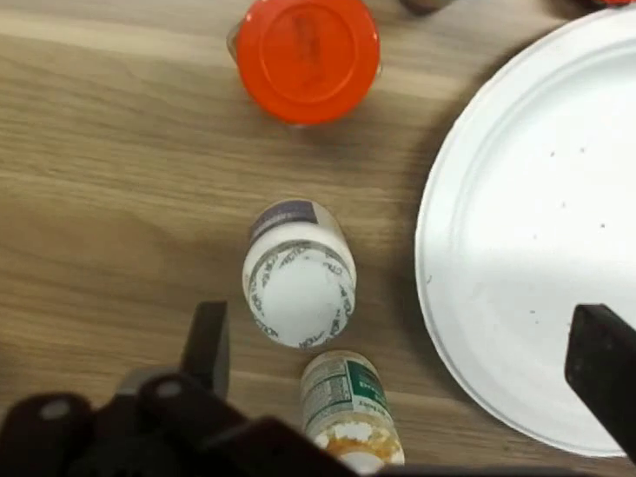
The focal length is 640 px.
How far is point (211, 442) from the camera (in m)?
0.09
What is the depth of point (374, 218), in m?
0.32
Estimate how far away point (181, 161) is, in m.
0.31
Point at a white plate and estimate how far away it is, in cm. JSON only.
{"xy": [631, 187], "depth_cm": 31.0}
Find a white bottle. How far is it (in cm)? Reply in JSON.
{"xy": [299, 265], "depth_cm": 23.4}
